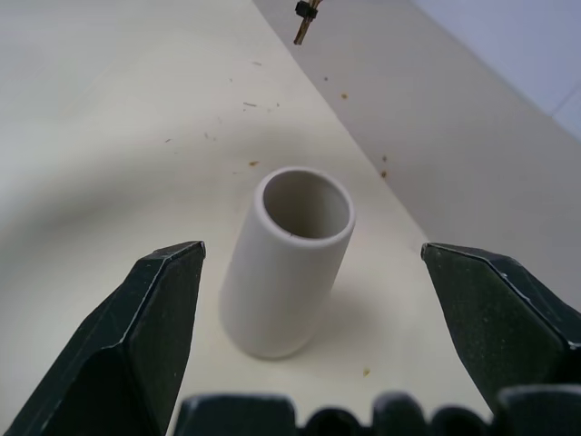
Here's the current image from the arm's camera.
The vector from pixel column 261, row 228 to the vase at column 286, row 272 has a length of 0.027 meters.
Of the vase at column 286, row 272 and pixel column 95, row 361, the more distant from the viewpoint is the vase at column 286, row 272.
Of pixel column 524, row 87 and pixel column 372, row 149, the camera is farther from pixel column 524, row 87.
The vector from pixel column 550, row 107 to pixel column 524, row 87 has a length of 0.058 meters.
